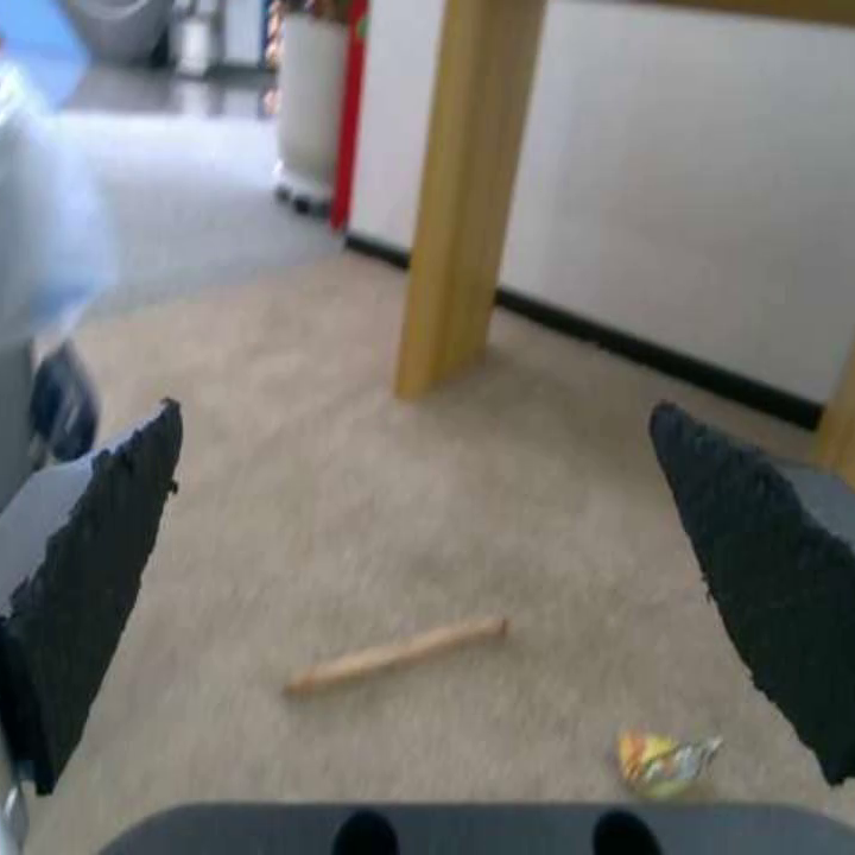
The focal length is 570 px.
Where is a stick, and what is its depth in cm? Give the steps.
Position in the image: (397, 653)
Endpoints: (283, 688), (509, 621)
Apparent size = √((509 - 283)² + (688 - 621)²) = 236 px
Physical size ≈ 24.0 cm
Distance = focal length × physical size / apparent size = 570 × 24.0 / 236 = 58.0 cm
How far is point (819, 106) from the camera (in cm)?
112.1
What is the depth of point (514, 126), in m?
1.11
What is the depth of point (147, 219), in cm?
146.8
